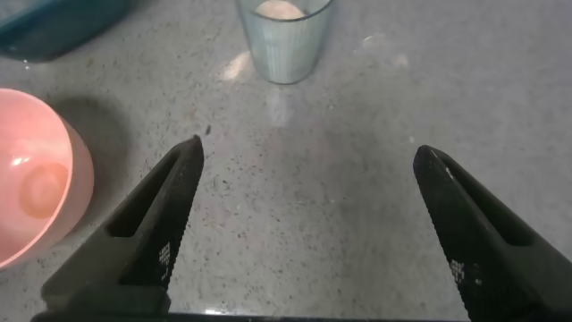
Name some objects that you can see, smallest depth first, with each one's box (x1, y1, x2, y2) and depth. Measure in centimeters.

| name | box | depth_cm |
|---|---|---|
| clear glass cup | [237, 0, 333, 84] | 24.8 |
| pink bowl | [0, 89, 94, 268] | 28.2 |

